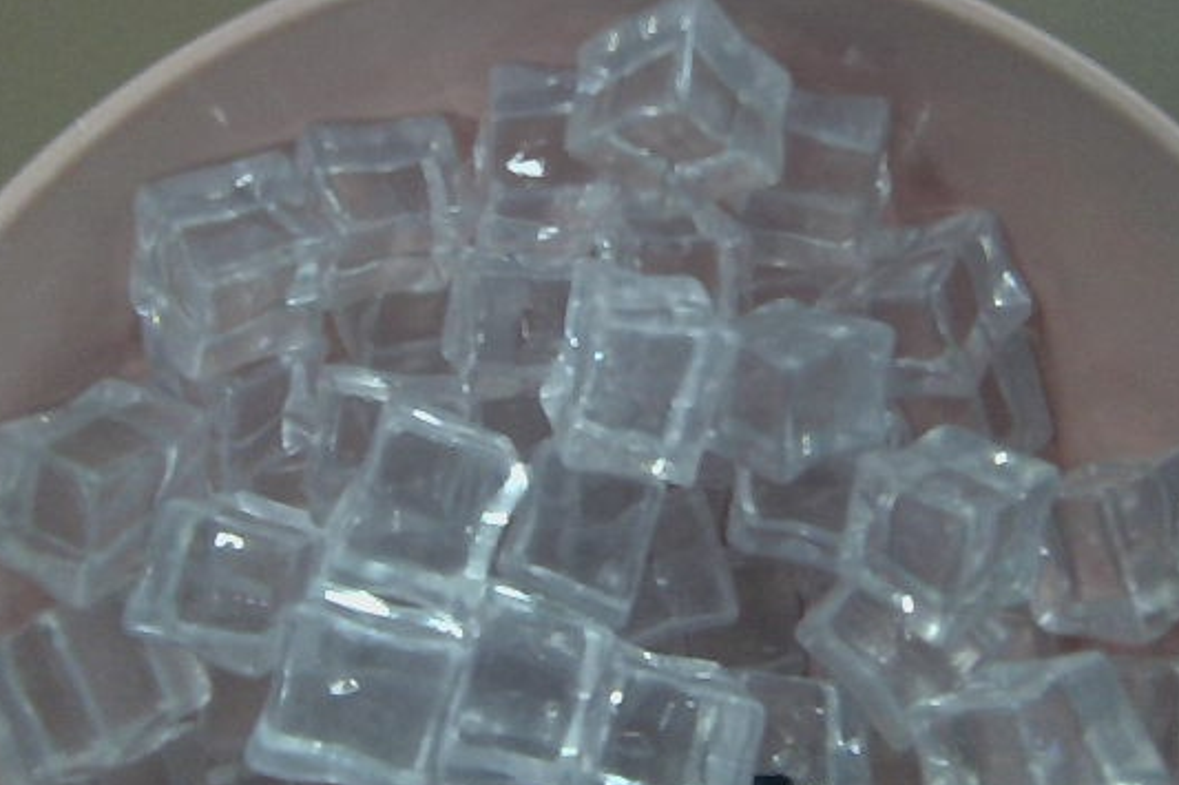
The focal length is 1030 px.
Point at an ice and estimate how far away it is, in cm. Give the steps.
Location: (82, 469)
Edges: (16, 421), (147, 525)
Apparent size = sqrt((147 - 16)**2 + (525 - 421)**2) = 167 px
Actual size ~ 2.3 cm
Depth = focal length * actual size / apparent size = 1030 * 2.3 / 167 = 14.2 cm
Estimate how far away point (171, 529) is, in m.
0.146
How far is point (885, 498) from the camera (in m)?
0.144
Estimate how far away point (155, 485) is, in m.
0.147
